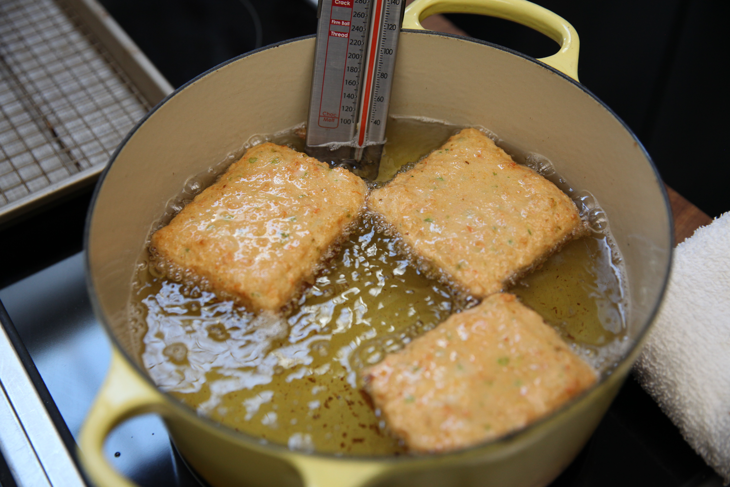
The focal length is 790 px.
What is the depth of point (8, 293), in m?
0.50
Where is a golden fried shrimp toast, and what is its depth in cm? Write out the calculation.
Pixel: (477, 377)
Opposite edges: (376, 405), (573, 352)
Size in pixels = sqrt((573 - 376)^2 + (405 - 352)^2) = 204 px
Physical size: about 10.0 cm
Distance = focal length * physical size / size in pixels = 790 * 10.0 / 204 = 38.7 cm
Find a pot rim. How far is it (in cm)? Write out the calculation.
Pixel: (372, 458)
Opposite edges: (87, 291), (666, 282)
Size in pixels = sqrt((666 - 87)^2 + (291 - 282)^2) = 579 px
Physical size: about 23.4 cm
Distance = focal length * physical size / size in pixels = 790 * 23.4 / 579 = 31.9 cm
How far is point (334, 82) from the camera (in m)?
0.50
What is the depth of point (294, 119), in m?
0.54
